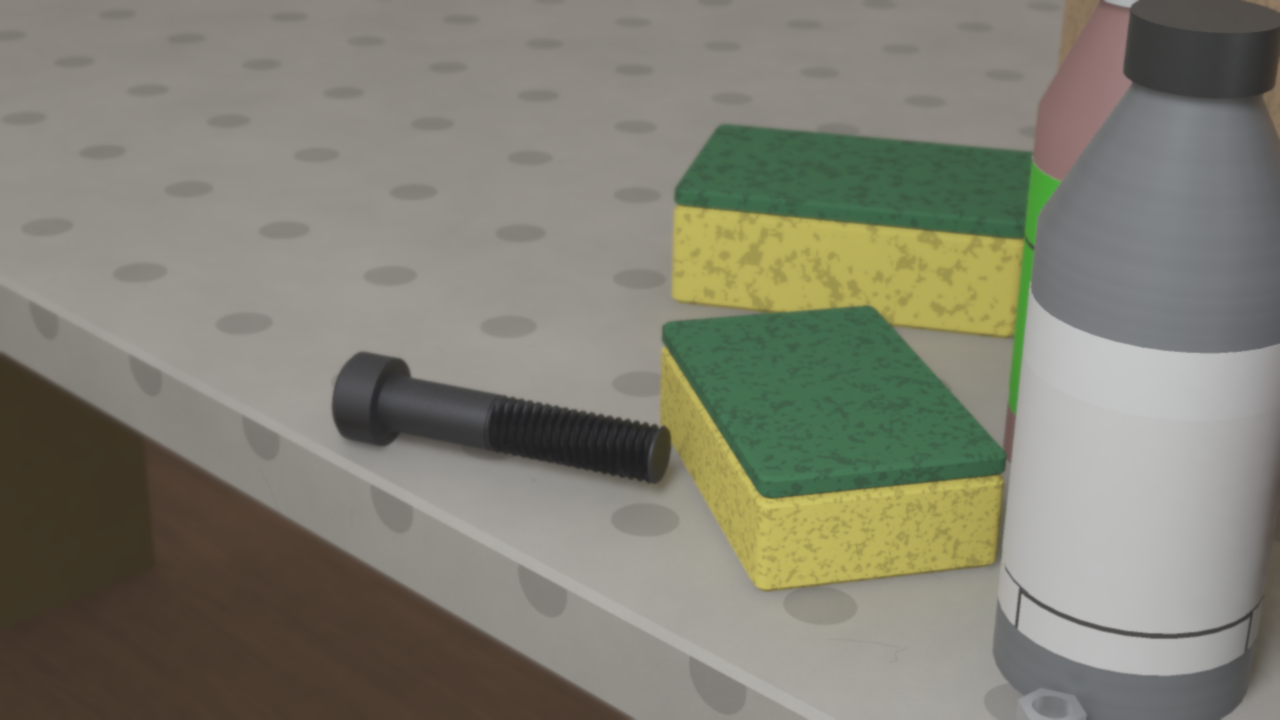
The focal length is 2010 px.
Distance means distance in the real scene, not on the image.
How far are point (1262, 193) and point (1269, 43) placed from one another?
29 mm

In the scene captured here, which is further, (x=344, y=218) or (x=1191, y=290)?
(x=344, y=218)

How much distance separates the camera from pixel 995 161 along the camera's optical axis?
665 millimetres

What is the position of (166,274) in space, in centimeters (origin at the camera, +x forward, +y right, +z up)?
(66.7, -15.7, 2.8)

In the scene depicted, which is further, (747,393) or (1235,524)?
(747,393)

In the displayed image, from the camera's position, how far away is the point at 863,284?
0.632m

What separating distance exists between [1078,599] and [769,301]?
0.757 feet

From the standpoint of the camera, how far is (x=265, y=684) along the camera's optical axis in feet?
6.977

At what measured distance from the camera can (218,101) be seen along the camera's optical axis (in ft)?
2.770

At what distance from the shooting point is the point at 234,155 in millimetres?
780

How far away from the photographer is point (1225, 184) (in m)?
0.394

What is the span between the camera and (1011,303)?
623mm

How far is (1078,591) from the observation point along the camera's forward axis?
16.85 inches

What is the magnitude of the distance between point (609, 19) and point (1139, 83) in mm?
600

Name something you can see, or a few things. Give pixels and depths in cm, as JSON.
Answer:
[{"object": "sponge", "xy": [853, 227], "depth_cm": 62.6}]

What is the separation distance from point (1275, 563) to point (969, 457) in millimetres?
87

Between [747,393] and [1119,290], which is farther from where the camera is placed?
[747,393]

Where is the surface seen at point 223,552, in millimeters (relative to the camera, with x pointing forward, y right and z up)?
(2379, -493, -228)
